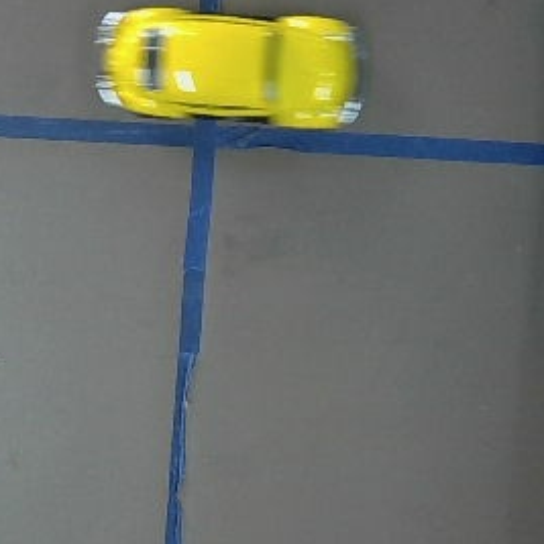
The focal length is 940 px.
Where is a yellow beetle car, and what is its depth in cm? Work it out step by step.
Position in the image: (174, 62)
Edges: (103, 60), (357, 75)
Size in pixels = √((357 − 103)² + (75 − 60)²) = 254 px
Actual size ≈ 11.3 cm
Depth = focal length × actual size ÷ size in pixels = 940 × 11.3 ÷ 254 = 41.8 cm
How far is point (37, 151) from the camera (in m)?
0.43
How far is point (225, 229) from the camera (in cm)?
43.8
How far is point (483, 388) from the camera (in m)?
0.45
